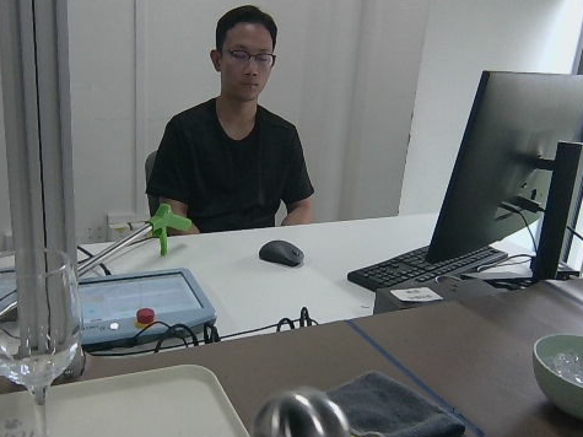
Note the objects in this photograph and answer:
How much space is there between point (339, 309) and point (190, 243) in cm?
45.0

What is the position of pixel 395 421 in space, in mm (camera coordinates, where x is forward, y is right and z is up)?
(583, 106, -207)

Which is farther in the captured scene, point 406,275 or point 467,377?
point 406,275

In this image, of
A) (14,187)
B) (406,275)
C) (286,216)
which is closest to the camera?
(14,187)

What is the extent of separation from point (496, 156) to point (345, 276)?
1.365 ft

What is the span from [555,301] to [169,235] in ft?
2.87

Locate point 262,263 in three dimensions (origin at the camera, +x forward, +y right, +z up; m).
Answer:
(1.277, -0.066, -0.101)

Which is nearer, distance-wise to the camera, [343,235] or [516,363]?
[516,363]

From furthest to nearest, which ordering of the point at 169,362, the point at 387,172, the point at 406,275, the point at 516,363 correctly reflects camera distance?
the point at 387,172 → the point at 406,275 → the point at 516,363 → the point at 169,362

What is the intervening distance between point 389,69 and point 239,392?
198.5 cm

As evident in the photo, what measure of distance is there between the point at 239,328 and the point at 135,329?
18.1 cm

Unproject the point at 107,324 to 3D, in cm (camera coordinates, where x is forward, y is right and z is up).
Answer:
(90.2, -29.6, -17.1)

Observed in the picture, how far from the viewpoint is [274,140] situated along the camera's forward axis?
70.65 inches

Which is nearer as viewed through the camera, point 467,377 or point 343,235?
point 467,377

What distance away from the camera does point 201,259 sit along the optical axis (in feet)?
4.17

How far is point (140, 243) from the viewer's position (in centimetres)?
134.1

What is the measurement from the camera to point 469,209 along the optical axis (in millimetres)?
971

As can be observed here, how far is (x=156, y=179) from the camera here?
1.73m

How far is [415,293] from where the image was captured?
1.01m

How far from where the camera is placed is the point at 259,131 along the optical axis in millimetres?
1772

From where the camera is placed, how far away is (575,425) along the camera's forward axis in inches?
24.71

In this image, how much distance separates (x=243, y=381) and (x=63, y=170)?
0.30 m

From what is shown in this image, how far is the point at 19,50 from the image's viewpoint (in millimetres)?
514
